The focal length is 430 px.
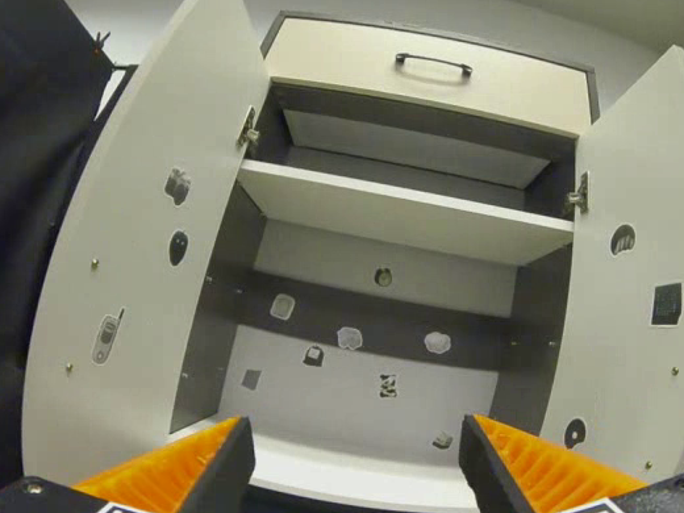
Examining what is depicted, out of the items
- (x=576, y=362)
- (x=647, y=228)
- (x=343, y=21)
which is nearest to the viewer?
(x=647, y=228)

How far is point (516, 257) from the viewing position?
67.6cm

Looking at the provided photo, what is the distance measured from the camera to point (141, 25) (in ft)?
5.245

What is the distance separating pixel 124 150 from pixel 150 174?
0.051 metres

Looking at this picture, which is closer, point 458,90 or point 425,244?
point 458,90

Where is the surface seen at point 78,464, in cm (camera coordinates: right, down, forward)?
(-24.0, 22.4, 28.3)

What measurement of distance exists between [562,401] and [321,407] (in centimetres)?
46.8

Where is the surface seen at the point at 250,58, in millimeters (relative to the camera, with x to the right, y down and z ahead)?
(-120, -282, 471)

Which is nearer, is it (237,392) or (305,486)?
(305,486)

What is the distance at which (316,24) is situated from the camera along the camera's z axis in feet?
1.893

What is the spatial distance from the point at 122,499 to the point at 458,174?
2.584ft

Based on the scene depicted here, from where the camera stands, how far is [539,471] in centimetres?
9.7

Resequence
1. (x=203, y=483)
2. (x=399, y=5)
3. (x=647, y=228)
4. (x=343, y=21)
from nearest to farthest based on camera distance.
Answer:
1. (x=203, y=483)
2. (x=647, y=228)
3. (x=343, y=21)
4. (x=399, y=5)

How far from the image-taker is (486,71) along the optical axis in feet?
1.743

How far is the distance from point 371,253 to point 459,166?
248 mm

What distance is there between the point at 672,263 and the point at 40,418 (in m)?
0.533

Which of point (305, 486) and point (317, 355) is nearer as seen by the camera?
point (305, 486)

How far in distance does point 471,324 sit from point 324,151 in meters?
0.480

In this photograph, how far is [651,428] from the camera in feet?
0.816

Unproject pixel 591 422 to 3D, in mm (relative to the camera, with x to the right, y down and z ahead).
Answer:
(249, 201, 345)

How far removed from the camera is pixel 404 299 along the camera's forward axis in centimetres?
77.9

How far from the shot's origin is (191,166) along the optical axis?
1.358ft

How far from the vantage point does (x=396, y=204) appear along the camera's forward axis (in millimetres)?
549
